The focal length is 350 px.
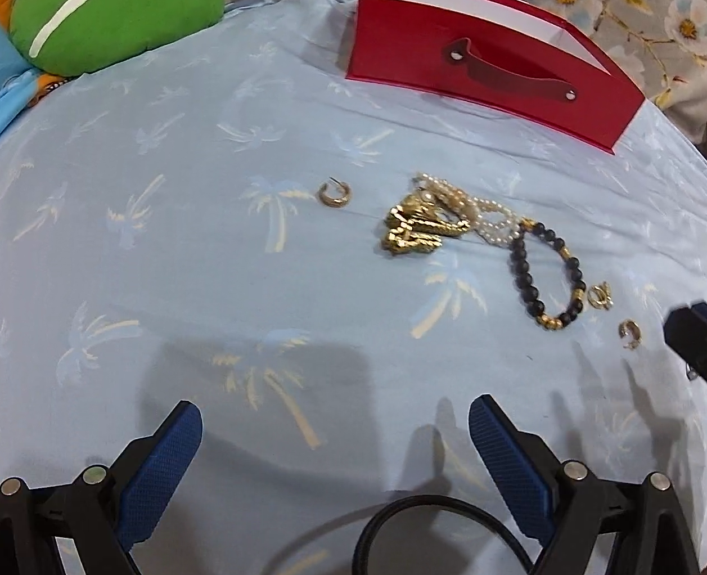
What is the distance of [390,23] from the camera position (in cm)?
24.1

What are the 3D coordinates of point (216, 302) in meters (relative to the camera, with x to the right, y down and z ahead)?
(-0.061, 0.007, 0.146)

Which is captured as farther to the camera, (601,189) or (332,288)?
(601,189)

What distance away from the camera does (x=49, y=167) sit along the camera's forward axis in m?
0.192

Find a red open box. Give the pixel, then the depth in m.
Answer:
[490, 70], 0.241 m

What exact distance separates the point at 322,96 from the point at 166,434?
273mm

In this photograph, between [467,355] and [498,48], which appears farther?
[498,48]

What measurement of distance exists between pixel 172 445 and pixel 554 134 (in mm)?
397

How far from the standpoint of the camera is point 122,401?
4.54 inches

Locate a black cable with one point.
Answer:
[361, 561]

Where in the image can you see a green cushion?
[113,9]

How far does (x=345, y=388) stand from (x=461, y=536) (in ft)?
0.254

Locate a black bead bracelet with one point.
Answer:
[548,273]

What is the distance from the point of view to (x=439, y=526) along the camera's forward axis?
105 mm

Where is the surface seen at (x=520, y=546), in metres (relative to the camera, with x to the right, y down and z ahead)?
(0.071, 0.104, 0.100)

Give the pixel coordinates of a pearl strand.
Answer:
(484,212)

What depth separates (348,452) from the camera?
4.68 inches

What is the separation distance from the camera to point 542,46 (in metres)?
0.230

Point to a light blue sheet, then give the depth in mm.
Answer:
(163, 285), 148 mm

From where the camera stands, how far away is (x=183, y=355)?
0.131m

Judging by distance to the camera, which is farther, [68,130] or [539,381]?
[68,130]

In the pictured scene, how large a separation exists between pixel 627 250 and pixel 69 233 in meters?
0.391

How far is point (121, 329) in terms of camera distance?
13.2cm
